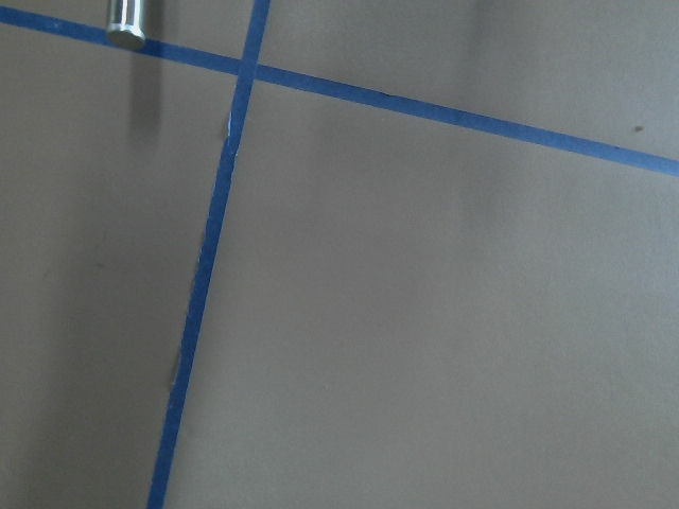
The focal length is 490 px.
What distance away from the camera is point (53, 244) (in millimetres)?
297

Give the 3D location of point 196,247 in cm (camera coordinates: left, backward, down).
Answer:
(8.9, -30.4, -0.3)

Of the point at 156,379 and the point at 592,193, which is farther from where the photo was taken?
the point at 592,193

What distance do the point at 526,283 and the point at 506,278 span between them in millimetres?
14

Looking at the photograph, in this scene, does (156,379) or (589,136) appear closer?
(156,379)

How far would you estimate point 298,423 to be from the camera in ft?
1.013

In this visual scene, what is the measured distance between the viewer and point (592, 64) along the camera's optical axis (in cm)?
32.4

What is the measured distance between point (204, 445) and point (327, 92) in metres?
0.234

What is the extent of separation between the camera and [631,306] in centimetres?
32.6

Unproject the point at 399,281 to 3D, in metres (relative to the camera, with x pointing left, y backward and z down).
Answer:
(-0.037, -0.314, 0.018)

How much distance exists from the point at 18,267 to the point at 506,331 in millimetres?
306

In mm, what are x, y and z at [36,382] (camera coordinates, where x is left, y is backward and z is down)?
(185, -297, 79)

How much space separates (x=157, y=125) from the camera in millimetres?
302

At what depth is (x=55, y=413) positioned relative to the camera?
29.8 centimetres

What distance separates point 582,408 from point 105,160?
1.127 feet

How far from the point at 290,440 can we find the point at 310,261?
0.113 meters

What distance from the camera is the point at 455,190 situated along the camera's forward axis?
316mm

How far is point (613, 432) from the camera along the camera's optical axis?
32.5 centimetres

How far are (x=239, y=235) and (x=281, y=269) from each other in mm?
34

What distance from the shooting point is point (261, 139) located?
1.007ft
